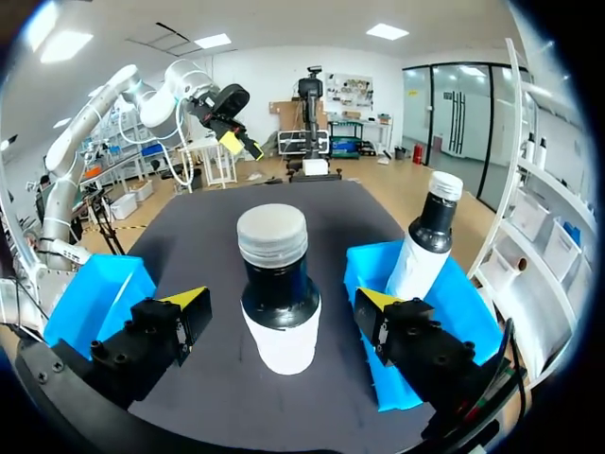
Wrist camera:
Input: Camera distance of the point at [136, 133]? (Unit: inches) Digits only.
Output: 125.7
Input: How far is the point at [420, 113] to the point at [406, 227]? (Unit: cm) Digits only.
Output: 331.1
